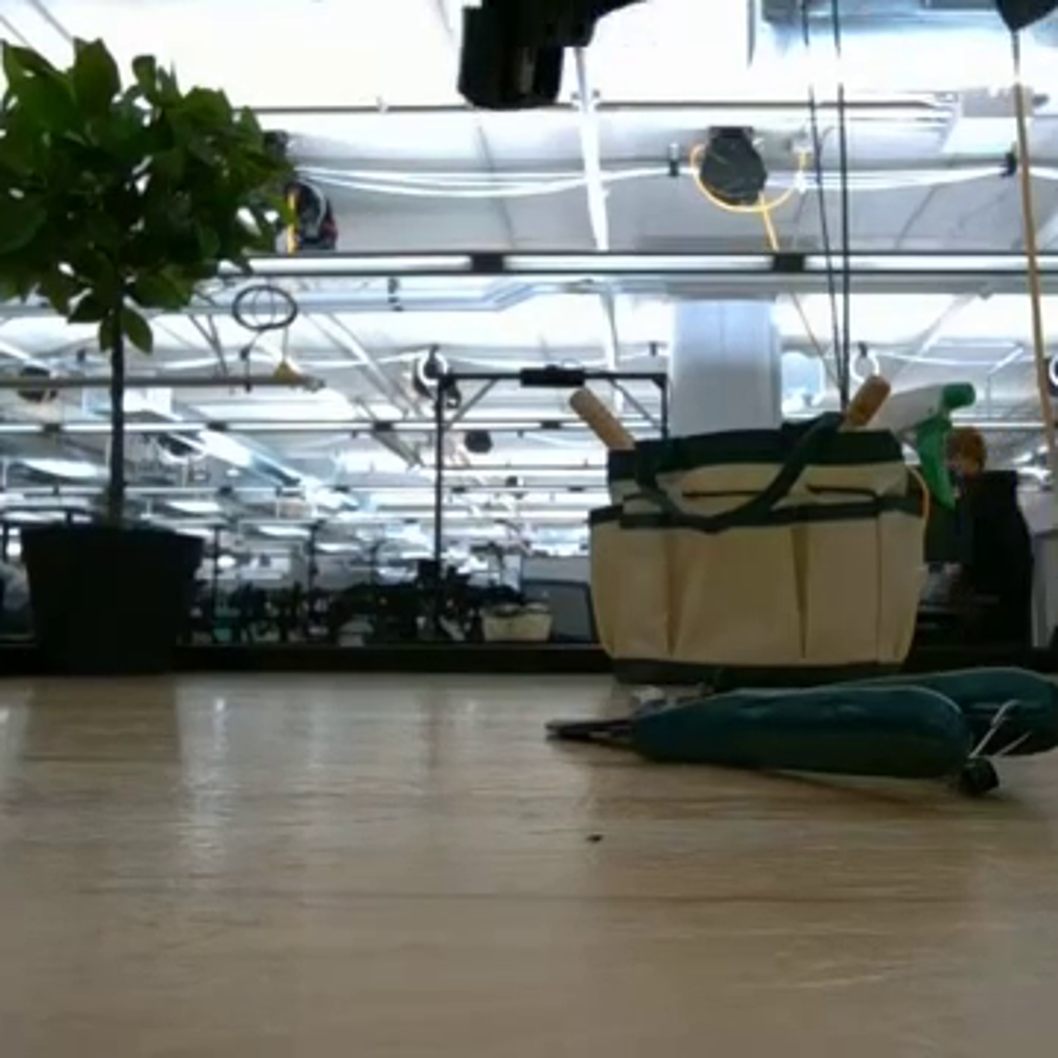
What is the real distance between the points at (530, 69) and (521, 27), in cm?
2.4
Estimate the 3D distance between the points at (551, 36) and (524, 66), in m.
0.03
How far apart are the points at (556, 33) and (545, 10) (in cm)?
1.7
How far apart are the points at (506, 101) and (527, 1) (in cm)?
3.4
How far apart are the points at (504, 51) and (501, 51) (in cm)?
0.1
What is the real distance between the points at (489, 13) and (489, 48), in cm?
1.1
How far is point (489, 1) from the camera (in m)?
0.34
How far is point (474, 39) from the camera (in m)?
0.35
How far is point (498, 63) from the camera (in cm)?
35.1
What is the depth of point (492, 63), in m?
0.35
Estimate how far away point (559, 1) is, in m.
0.34
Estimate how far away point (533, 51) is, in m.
0.37
